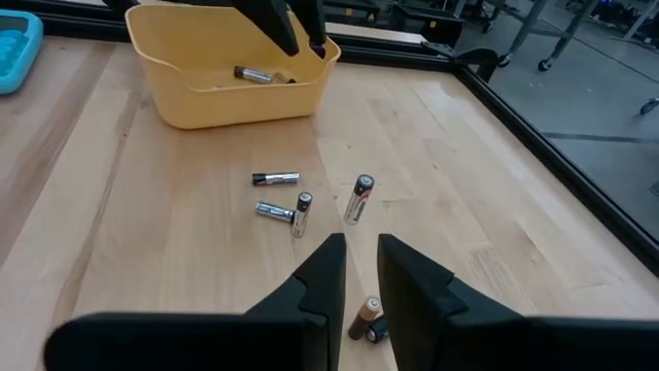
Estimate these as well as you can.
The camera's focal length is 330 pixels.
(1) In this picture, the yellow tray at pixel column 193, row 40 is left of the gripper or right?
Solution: Left!
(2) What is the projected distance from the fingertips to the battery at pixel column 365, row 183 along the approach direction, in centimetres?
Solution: 14.7 cm along the approach axis.
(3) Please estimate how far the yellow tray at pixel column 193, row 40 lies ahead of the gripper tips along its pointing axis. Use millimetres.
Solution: Looks like 323 mm.
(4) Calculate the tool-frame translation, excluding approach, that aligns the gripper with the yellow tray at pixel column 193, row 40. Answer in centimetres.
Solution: Move the gripper 17.2 cm to the left and 8.1 cm up.
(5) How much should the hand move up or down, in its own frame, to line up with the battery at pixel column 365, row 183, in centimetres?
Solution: The up/down move of the end effector in its own frame that lines it up with the battery at pixel column 365, row 183 is 3.2 cm down.
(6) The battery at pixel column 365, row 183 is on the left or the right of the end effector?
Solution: Right, no doubt.
